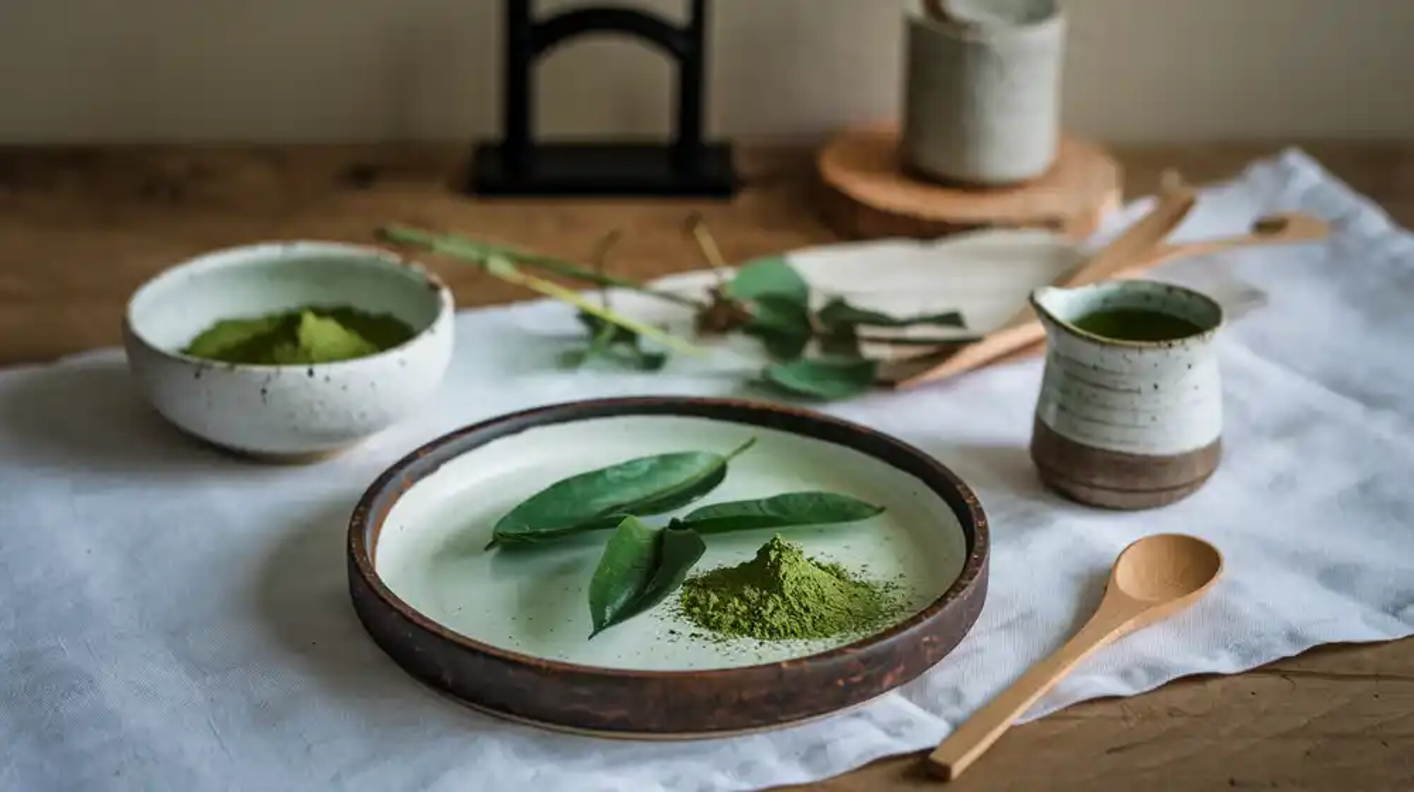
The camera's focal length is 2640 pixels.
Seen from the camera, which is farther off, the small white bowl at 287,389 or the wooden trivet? the wooden trivet
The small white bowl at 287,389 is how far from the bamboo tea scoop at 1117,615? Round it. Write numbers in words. thirty-two centimetres
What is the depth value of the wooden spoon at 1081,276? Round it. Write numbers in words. one hundred thirteen centimetres
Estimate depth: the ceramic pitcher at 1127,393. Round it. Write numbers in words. ninety-seven centimetres
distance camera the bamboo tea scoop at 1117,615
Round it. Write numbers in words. ninety-two centimetres
